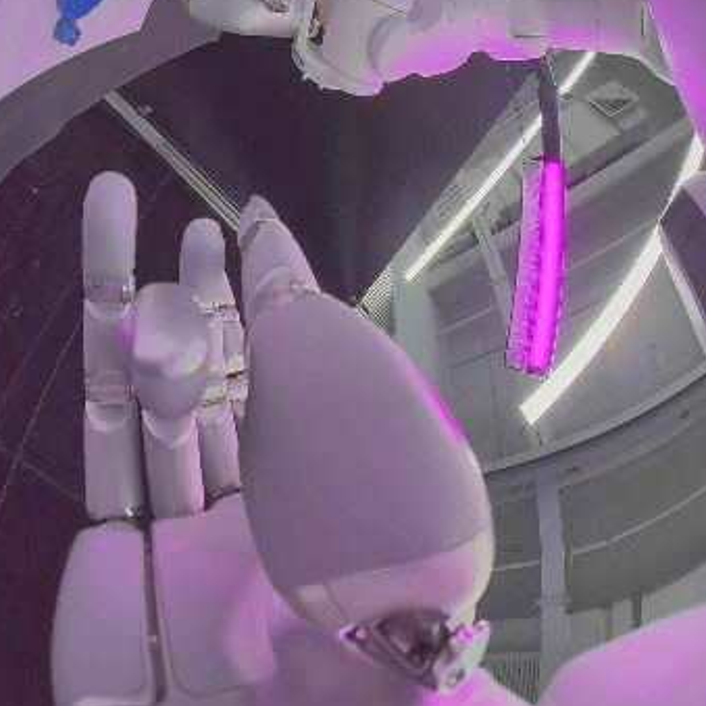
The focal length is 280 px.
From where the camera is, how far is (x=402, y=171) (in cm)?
126.4

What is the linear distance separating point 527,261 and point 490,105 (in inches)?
42.32

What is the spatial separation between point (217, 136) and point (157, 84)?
12.64 inches

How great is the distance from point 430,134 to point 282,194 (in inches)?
29.64

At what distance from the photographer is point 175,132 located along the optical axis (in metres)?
0.856

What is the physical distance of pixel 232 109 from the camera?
0.888 m

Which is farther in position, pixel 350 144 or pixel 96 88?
pixel 350 144

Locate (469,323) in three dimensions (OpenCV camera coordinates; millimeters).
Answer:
(1300, -236, 3026)

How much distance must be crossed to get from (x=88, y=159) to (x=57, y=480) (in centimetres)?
81.7

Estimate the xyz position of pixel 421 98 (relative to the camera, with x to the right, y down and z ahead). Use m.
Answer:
(0.353, -0.899, 1.060)

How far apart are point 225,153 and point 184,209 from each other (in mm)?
298

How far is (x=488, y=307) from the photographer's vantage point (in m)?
2.874

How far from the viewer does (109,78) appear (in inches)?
8.36

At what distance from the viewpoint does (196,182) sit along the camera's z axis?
941 millimetres

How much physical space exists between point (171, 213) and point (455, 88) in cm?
132.1

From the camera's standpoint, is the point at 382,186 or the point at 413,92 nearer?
the point at 413,92

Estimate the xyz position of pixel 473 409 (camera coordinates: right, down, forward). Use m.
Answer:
(1.257, 0.474, 2.820)

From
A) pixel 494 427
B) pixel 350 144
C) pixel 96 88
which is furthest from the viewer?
pixel 494 427

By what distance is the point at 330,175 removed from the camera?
46.81 inches

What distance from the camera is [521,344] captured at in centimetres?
53.4

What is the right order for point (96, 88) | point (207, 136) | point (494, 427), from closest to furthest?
point (96, 88), point (207, 136), point (494, 427)

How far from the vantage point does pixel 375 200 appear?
4.362 ft

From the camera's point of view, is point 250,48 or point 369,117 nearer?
point 250,48
